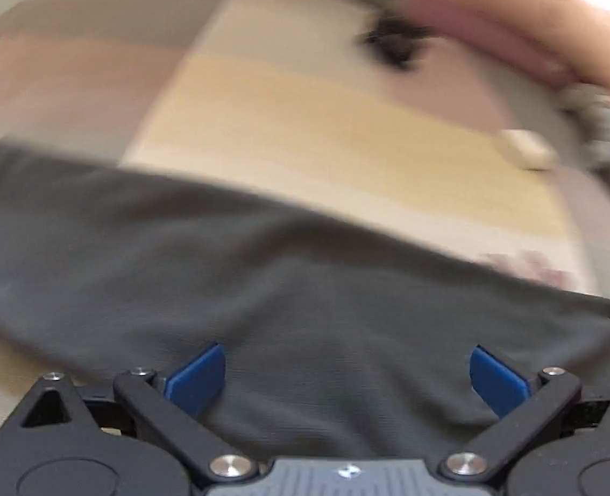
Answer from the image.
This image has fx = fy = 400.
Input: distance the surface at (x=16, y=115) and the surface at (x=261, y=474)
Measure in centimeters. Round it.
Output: about 28 cm
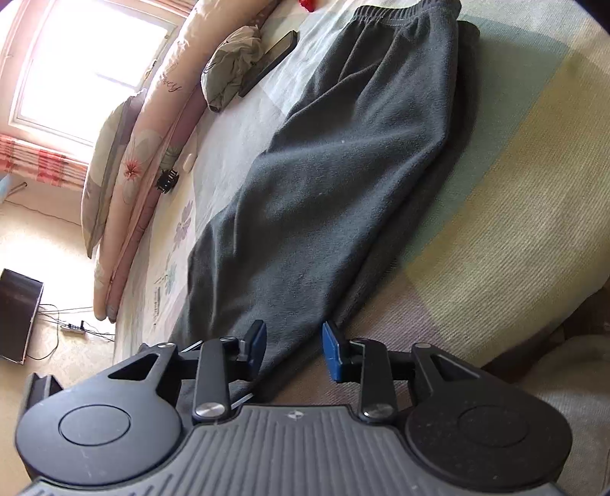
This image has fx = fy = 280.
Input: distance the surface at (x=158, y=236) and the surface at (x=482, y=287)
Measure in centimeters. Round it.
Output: about 78 cm
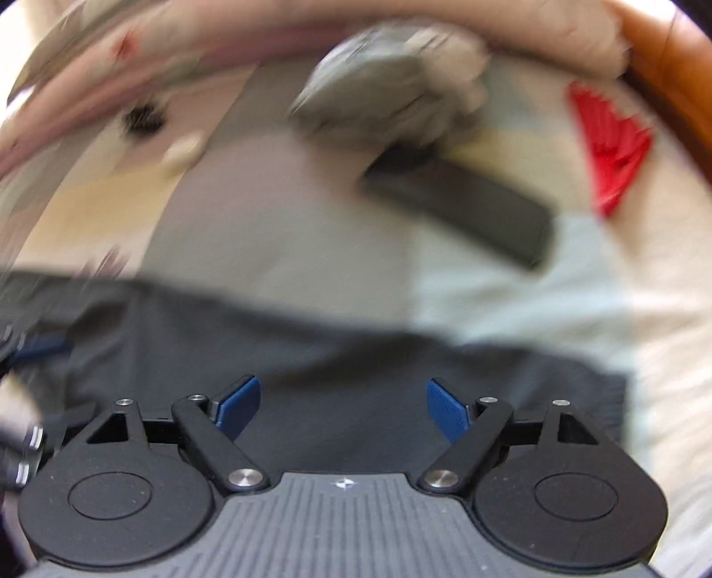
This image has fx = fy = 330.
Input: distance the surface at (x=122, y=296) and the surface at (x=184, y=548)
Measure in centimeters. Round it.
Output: about 26 cm
